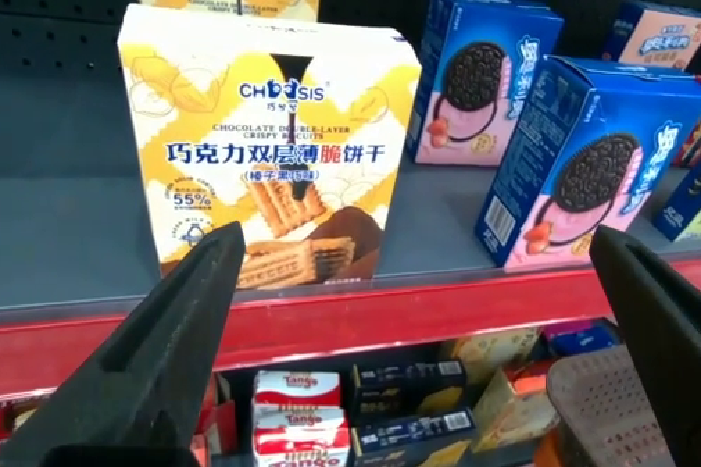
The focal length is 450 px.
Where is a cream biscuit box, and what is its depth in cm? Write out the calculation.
Position in the image: (271, 97)
Edge pixels: (137, 141), (398, 166)
Size in pixels = √((398 - 137)² + (166 - 141)²) = 262 px
Real size ≈ 11.6 cm
Depth = focal length × real size / size in pixels = 450 × 11.6 / 262 = 19.9 cm
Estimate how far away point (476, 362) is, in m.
0.662
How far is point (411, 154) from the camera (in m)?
0.412
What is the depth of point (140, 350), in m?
0.076
